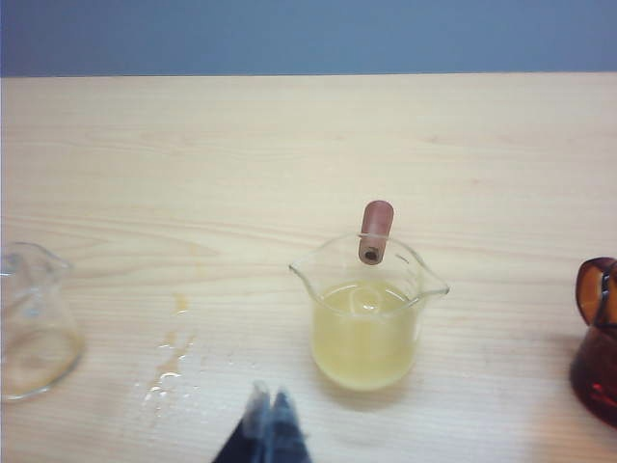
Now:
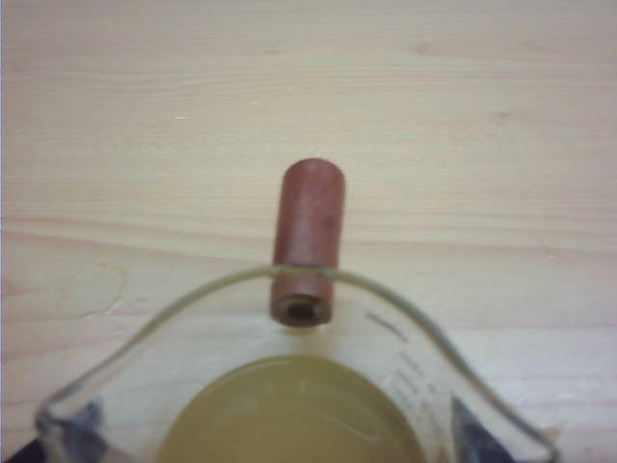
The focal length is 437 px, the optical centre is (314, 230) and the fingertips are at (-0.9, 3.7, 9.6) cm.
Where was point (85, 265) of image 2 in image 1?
[249, 245]
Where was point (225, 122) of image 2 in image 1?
[311, 179]
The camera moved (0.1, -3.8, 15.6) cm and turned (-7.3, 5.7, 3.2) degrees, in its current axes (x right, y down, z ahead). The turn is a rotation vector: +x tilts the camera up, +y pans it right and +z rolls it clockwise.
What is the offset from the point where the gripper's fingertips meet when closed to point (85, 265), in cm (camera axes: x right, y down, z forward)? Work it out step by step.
Same point in image 1: (249, 245)
Lens distortion: small
Corrected for the turn = (249, 245) rotated by (7.3, -5.7, -3.2) degrees = (203, 194)
Disparity in x = 203 − 85 = 118 px
Pixels from centre = 203 − 314 = -111 px
Depth = (focal length × move right − pixels from centre × move ahead) / disparity = (437 × 0.1 − (-111) × 15.6) / 118 = (43.7 − (-1731.6)) / 118 = 1775.3 / 118 = 15.0 cm
Right of the camera = (x − centre x) × depth / focal length = (85 − 314) × 15.0 / 437 = -7.9 cm
Down from the camera = (y − centre y) × depth / focal length = (265 − 230) × 15.0 / 437 = 1.2 cm
From the fingertips = (right, down, depth) − fingertips = (-7.9, 1.2, 15.0) − (-0.9, 3.7, 9.6) = (-7.0, -2.5, 5.4) cm
Is that point where the fingertips would close? no
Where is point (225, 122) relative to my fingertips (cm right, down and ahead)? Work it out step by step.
Same point in image 1: (311, 179)
Lens distortion: small
Corrected for the turn = (311, 179) rotated by (7.3, -5.7, -3.2) degrees = (262, 122)
Disparity in x = 262 − 225 = 37 px
Pixels from centre = 262 − 314 = -52 px
Depth = (focal length × move right − pixels from centre × move ahead) / disparity = (437 × 0.1 − (-52) × 15.6) / 37 = (43.7 − (-811.2)) / 37 = 854.9 / 37 = 23.1 cm
Right of the camera = (x − centre x) × depth / focal length = (225 − 314) × 23.1 / 437 = -4.7 cm
Down from the camera = (y − centre y) × depth / focal length = (122 − 230) × 23.1 / 437 = -5.7 cm
From the fingertips = (right, down, depth) − fingertips = (-4.7, -5.7, 23.1) − (-0.9, 3.7, 9.6) = (-3.8, -9.4, 13.5) cm
Is that point where the fingertips would close? no
